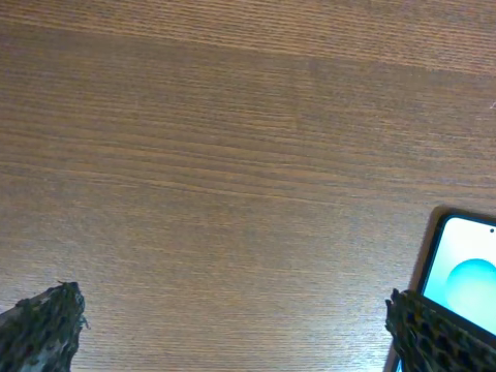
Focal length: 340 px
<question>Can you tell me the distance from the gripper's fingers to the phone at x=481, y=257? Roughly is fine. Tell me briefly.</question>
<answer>245 mm in a straight line.</answer>
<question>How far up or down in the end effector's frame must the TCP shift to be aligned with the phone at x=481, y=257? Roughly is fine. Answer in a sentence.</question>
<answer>You'd move 89 mm down.</answer>
